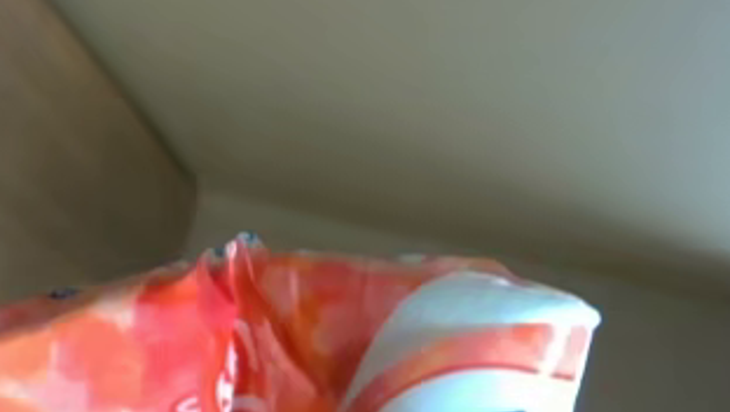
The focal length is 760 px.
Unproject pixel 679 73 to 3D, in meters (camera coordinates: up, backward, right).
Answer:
(0.066, -0.401, 0.155)

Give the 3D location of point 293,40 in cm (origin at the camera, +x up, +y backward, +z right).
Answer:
(10.0, -46.2, -4.5)

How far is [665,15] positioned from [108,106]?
36.5cm

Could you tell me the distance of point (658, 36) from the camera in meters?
0.371

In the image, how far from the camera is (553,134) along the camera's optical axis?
1.696 feet

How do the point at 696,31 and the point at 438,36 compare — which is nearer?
the point at 696,31

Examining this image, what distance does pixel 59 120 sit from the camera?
0.454m

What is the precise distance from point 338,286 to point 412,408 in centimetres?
1.3

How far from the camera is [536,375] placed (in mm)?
68

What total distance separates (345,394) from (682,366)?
807mm

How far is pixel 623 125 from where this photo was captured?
0.482 metres

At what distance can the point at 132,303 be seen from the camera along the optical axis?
0.220 feet

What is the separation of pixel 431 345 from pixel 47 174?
0.438 m

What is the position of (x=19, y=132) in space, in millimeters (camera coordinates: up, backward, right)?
(41, -404, -193)

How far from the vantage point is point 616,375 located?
799mm

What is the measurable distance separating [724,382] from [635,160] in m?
0.375

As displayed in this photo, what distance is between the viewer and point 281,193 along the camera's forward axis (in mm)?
837

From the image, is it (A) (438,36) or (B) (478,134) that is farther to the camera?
(B) (478,134)

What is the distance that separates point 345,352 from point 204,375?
0.013 m

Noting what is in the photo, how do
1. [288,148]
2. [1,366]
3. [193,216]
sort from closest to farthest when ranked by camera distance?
[1,366] < [288,148] < [193,216]

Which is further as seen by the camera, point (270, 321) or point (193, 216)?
point (193, 216)

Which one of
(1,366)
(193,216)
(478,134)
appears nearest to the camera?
(1,366)

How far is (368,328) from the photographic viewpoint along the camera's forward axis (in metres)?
0.070
